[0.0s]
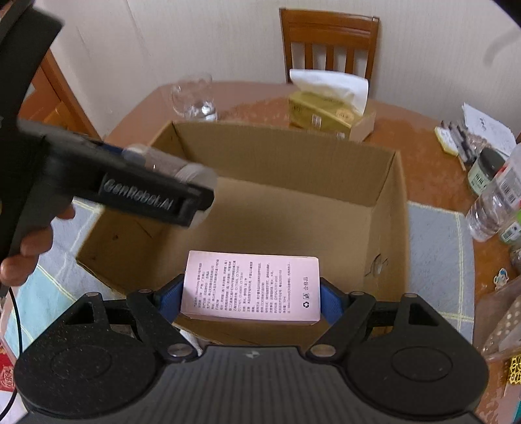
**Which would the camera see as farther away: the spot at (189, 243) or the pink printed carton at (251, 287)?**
The spot at (189, 243)

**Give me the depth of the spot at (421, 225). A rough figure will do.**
About 28 cm

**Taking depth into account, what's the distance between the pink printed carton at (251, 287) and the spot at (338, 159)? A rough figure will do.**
About 20 cm

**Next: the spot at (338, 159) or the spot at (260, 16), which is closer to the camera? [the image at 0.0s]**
The spot at (338, 159)

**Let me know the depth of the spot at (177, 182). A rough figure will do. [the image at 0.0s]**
About 13 cm

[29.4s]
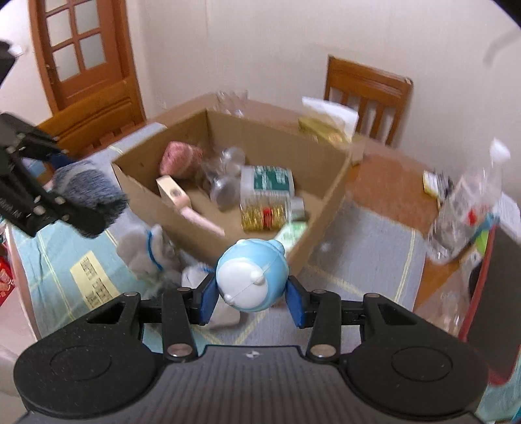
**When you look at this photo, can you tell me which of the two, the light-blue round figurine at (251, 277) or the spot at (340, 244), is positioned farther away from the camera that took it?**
The spot at (340, 244)

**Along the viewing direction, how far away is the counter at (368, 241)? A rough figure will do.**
About 34 cm

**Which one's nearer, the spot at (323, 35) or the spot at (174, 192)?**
The spot at (174, 192)

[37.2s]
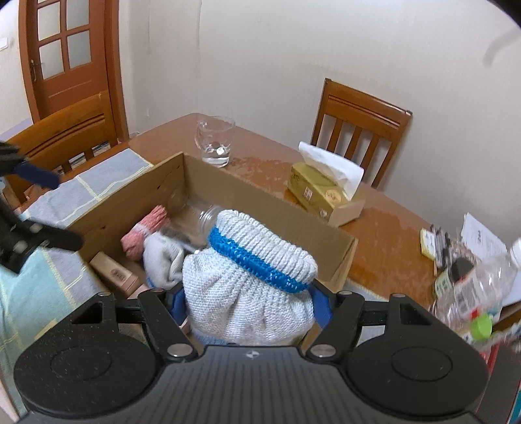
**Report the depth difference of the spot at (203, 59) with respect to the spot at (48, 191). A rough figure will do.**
About 75 cm

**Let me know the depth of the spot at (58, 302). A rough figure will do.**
About 26 cm

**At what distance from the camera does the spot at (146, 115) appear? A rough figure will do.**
About 172 cm

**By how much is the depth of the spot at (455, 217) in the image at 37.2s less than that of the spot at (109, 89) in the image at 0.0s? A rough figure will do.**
47 cm

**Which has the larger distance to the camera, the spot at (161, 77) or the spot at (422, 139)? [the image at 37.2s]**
The spot at (161, 77)

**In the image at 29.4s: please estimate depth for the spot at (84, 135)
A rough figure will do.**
About 59 cm

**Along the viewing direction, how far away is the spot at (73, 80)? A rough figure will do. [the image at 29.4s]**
About 132 cm

